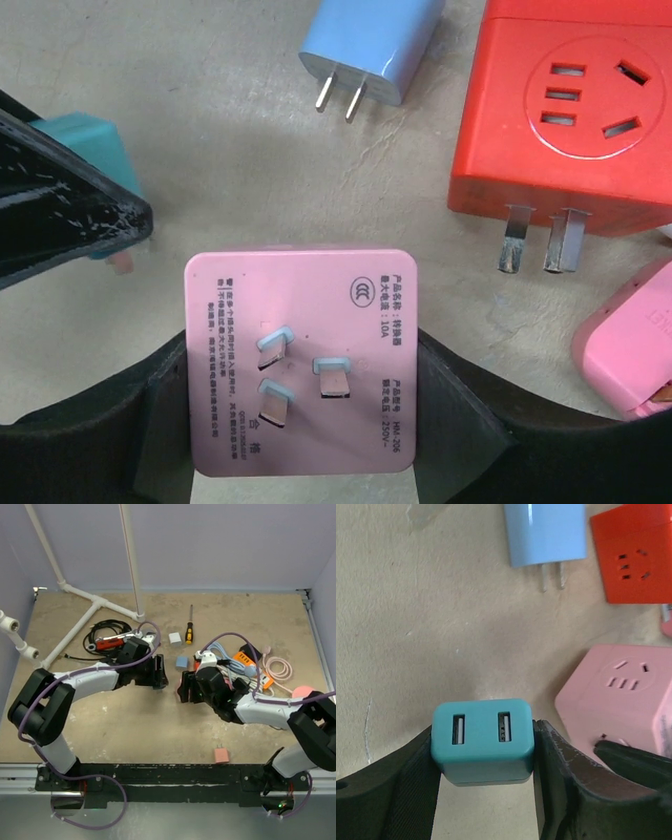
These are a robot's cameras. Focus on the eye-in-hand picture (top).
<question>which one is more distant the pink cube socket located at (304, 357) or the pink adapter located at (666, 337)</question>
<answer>The pink adapter</answer>
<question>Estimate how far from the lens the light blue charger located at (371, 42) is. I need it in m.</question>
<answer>0.162 m</answer>
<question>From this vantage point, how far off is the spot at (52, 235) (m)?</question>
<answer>0.130 m</answer>
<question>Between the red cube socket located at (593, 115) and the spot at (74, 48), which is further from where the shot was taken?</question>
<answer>The spot at (74, 48)</answer>
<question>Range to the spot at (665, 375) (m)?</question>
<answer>0.143 m</answer>
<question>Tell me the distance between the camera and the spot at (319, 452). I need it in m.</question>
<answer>0.114 m</answer>
